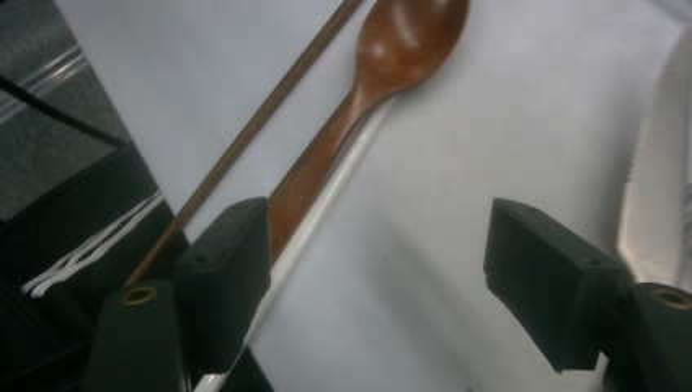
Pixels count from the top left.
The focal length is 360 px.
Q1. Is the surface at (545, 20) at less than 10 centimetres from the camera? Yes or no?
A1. no

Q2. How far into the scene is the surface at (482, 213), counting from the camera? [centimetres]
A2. 15.0 centimetres

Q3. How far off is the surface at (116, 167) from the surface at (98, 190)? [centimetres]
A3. 2.4 centimetres

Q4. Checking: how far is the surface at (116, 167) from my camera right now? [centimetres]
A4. 30.5 centimetres

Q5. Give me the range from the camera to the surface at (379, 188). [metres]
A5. 0.157 metres

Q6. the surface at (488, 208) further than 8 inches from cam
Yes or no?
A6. no

